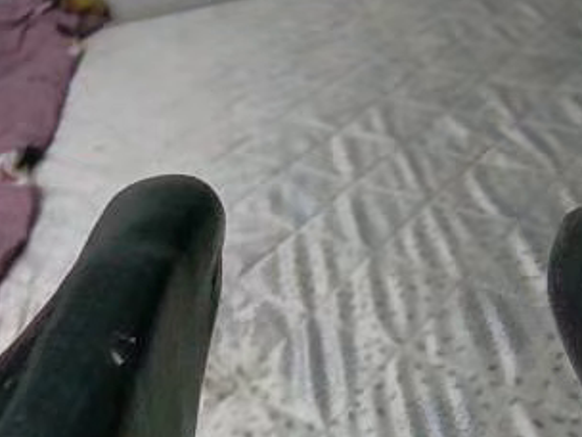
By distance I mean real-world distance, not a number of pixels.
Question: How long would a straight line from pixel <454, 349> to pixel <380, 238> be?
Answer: Approximately 6.8 inches

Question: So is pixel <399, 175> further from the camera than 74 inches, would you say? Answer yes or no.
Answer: No

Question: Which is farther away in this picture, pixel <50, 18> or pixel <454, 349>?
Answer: Pixel <50, 18>

